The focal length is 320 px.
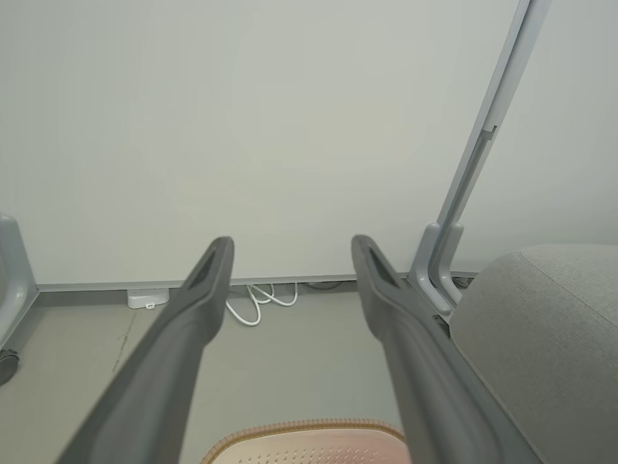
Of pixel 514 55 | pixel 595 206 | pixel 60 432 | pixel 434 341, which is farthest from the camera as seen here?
pixel 595 206

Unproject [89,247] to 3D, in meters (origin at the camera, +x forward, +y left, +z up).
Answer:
(0.637, 0.455, -0.033)

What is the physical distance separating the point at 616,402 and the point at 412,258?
541 millimetres

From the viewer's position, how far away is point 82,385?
1.840ft

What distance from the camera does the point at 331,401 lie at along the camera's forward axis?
0.623 metres

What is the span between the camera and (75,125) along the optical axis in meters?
0.519

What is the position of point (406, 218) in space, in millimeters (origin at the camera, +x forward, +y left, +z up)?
(812, -251, 34)

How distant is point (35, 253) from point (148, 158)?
31.5 cm

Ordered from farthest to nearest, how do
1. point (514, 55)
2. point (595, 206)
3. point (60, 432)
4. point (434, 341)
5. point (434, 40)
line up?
point (595, 206), point (514, 55), point (434, 40), point (60, 432), point (434, 341)

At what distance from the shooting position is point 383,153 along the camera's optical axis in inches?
27.48

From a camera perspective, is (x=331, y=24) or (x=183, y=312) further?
(x=331, y=24)

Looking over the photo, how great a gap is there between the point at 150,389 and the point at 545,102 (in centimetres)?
95.2

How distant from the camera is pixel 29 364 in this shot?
57.5 centimetres

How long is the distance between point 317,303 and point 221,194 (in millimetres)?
399

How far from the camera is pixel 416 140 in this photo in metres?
0.703

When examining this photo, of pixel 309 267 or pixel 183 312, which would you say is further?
pixel 309 267

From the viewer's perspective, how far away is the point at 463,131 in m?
0.724

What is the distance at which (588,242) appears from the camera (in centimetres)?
102.4

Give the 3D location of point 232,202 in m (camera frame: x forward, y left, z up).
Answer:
(0.667, 0.163, 0.063)

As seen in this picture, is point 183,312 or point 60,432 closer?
point 183,312

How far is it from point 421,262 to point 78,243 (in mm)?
836

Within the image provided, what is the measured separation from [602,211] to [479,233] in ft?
1.398

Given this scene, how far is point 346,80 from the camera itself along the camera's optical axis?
1.961 ft
